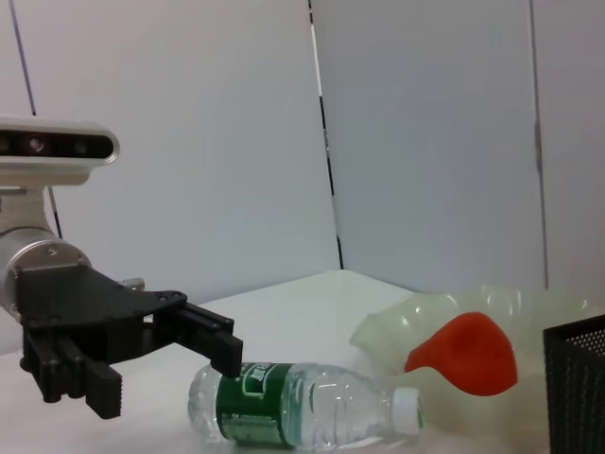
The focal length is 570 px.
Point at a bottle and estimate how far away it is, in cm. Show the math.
Position in the image: (301, 406)
Edge pixels: (188, 405), (421, 405)
Apparent span = 421 - 188 = 233 px
Actual span ≈ 17.7 cm
Distance from the camera = focal length * actual span / apparent span = 570 * 17.7 / 233 = 43.3 cm
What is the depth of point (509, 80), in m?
0.567
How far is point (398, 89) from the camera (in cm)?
72.4
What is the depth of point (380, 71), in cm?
74.8
